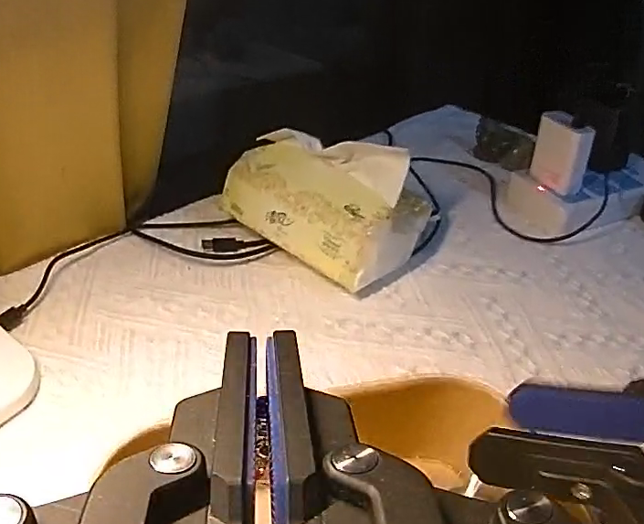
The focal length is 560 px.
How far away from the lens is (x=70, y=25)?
0.879 feet

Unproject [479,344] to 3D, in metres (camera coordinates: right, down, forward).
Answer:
(0.095, 0.050, 0.328)

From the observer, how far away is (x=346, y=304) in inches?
13.81

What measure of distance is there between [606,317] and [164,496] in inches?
13.85

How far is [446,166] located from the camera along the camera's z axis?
527 mm

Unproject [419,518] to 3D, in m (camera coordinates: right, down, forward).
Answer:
(0.014, 0.036, 0.072)

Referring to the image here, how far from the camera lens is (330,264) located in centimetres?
34.5

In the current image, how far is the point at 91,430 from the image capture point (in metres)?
0.25

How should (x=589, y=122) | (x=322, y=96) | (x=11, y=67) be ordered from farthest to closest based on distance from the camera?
(x=322, y=96) > (x=589, y=122) > (x=11, y=67)

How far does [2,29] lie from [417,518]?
0.29m

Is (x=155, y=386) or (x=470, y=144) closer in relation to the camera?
(x=155, y=386)

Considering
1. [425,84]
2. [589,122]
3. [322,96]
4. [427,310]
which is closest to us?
[427,310]

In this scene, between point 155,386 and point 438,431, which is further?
point 155,386

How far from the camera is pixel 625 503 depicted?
0.392ft

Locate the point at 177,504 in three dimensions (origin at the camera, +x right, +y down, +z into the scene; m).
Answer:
(-0.020, 0.037, 0.077)

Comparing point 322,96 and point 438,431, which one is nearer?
point 438,431

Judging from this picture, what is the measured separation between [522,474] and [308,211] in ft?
0.73

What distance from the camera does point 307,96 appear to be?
519mm

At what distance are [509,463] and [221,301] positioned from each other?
0.729 ft

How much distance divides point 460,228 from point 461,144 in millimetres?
167

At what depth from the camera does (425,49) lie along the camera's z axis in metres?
0.65

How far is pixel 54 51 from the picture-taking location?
27.2 centimetres

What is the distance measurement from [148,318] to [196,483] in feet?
0.85
